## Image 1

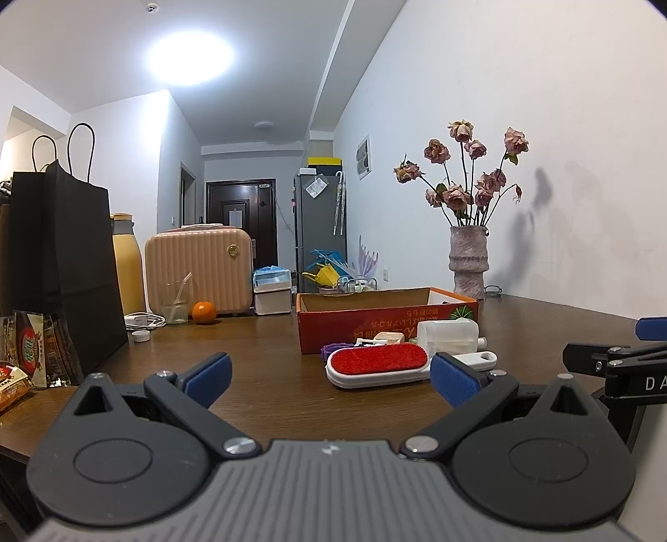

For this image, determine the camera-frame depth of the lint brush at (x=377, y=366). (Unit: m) approx. 0.360 m
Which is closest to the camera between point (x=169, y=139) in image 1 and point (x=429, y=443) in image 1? point (x=429, y=443) in image 1
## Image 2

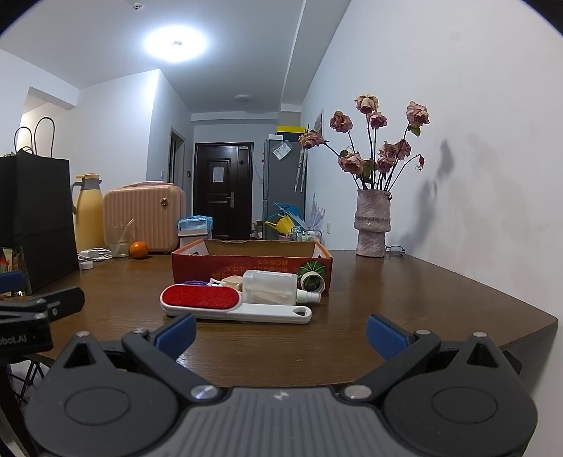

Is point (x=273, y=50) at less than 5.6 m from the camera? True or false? true
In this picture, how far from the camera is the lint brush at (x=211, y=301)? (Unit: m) approx. 0.370 m
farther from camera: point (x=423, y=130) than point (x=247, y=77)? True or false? false
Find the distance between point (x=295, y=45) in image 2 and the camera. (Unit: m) approx. 2.022 m
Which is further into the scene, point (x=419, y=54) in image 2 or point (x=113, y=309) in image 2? point (x=419, y=54) in image 2
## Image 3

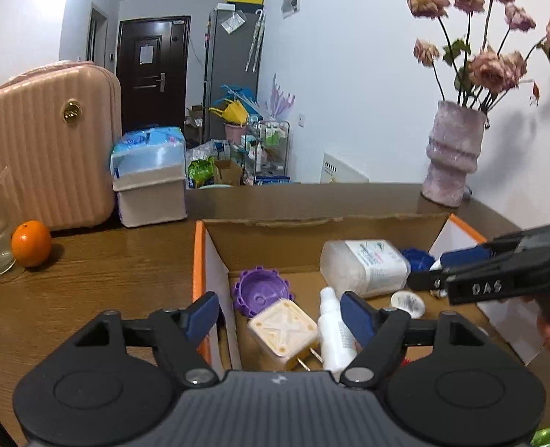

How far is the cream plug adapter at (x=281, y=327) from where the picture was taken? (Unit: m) approx. 0.194 m
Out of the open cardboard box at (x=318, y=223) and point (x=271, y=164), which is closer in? the open cardboard box at (x=318, y=223)
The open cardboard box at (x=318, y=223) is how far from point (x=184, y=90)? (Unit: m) approx. 4.545 m
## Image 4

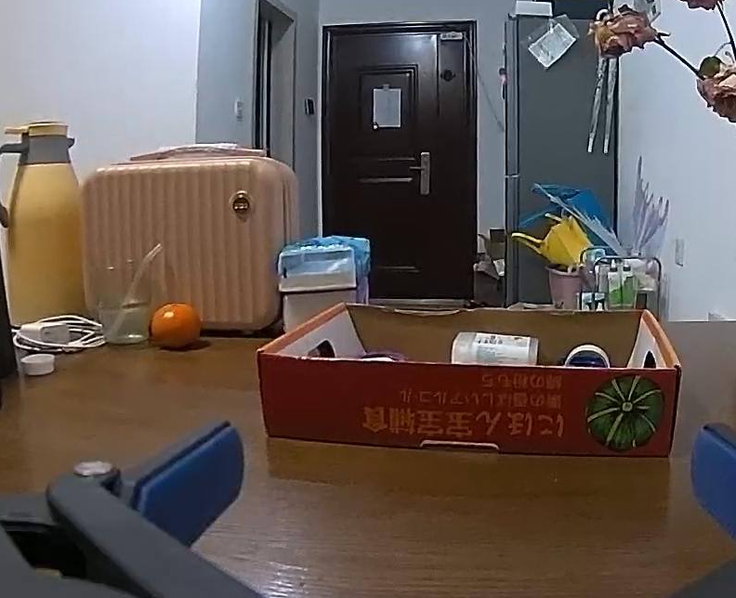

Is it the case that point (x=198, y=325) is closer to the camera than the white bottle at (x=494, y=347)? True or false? false
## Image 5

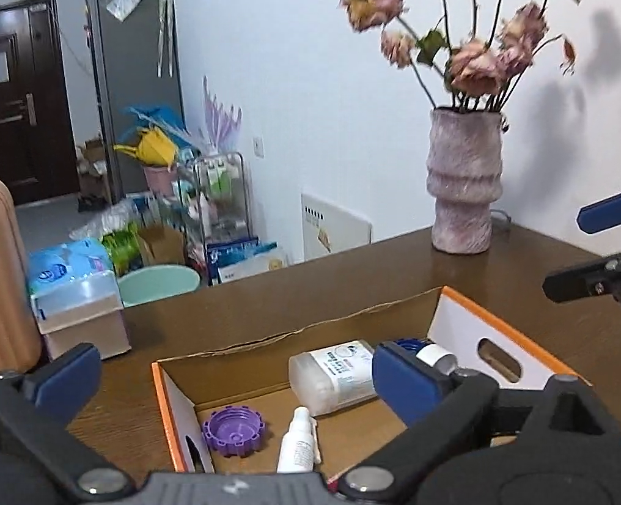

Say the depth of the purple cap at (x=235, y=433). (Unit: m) approx. 0.376 m
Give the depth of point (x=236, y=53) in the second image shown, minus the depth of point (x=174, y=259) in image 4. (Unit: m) 1.469 m
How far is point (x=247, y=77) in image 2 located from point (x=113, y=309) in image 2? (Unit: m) approx. 3.694 m
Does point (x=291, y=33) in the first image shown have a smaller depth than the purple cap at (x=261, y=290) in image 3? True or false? false
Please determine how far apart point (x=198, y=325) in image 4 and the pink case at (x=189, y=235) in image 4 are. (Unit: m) approx. 0.124 m
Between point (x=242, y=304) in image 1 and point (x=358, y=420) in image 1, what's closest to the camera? point (x=358, y=420) in image 1
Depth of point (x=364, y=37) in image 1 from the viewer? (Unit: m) approx. 1.890 m
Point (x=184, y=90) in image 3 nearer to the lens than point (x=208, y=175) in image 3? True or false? false
